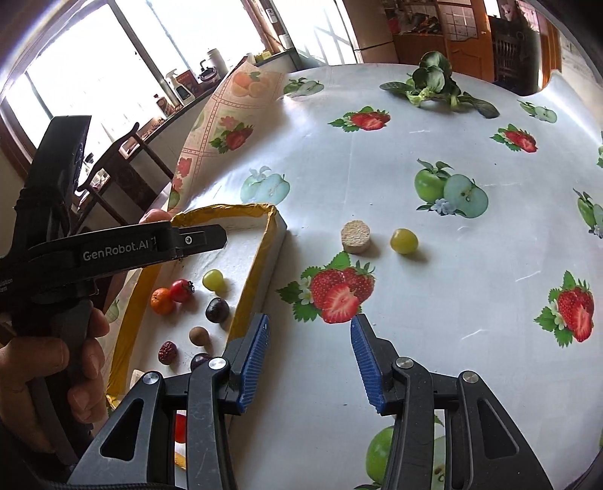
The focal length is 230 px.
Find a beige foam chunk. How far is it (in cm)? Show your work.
Pixel: (354, 232)
Edges: (341, 237), (369, 237)
Apparent size = 369 - 341 = 28 px
Actual size ≈ 2.8 cm
Depth = focal length × actual size / apparent size = 230 × 2.8 / 28 = 23.0 cm
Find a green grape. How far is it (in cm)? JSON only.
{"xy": [212, 279], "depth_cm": 25.1}
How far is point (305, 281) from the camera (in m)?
0.231
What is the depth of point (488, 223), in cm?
18.7
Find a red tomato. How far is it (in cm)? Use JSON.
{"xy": [181, 291], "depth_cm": 25.2}
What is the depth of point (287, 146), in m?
0.337
